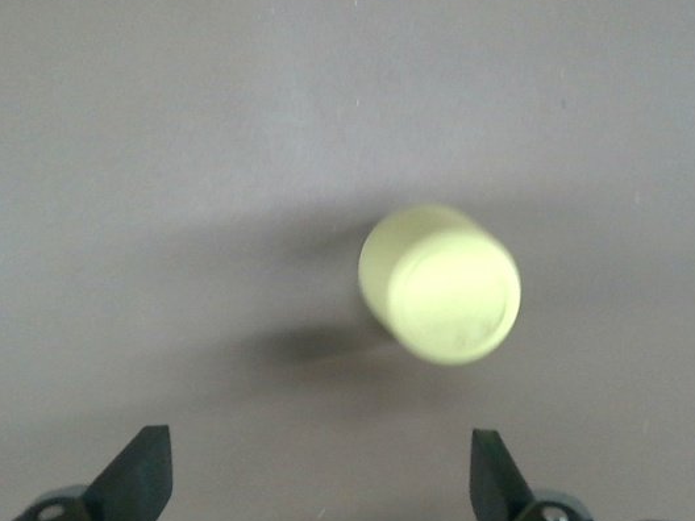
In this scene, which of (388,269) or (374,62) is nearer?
(388,269)

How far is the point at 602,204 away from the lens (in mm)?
290

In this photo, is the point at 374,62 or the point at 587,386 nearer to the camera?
the point at 374,62

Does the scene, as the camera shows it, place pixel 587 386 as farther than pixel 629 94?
Yes

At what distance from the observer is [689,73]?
28.0cm

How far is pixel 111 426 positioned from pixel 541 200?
0.285 metres

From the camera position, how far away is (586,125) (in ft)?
0.932

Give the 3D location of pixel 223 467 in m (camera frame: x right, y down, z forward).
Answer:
(-0.075, 0.125, 0.308)

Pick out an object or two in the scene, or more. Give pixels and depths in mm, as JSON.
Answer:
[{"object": "yellow cup", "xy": [444, 283], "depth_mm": 206}]

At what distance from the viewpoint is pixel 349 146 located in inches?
11.23

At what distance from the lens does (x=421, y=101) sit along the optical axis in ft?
0.926

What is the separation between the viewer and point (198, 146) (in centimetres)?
28.5

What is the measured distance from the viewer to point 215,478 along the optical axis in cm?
30.9

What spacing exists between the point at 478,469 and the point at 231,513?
227 mm

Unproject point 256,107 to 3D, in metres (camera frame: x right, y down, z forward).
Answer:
(-0.050, -0.085, 0.282)

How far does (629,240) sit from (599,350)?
0.223 feet

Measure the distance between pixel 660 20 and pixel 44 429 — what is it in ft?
1.400

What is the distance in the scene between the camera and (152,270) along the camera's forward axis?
293mm
